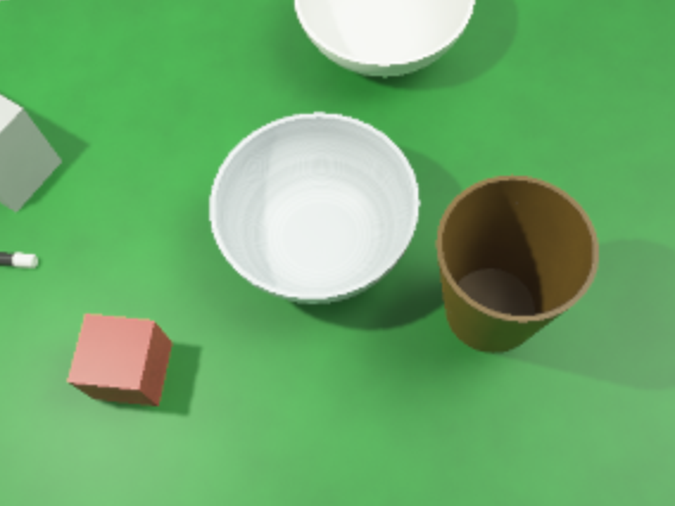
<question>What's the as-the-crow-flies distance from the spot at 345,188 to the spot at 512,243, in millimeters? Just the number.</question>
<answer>127</answer>
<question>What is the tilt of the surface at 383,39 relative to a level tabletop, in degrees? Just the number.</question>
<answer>0</answer>
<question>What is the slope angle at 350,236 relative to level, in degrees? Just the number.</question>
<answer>3</answer>
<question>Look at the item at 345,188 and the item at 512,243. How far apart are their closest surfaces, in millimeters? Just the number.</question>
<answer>24</answer>
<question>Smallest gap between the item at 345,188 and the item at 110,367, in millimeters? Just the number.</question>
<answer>58</answer>
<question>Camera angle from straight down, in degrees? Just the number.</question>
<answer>25</answer>
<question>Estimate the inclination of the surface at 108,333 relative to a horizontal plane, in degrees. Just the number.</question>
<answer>0</answer>
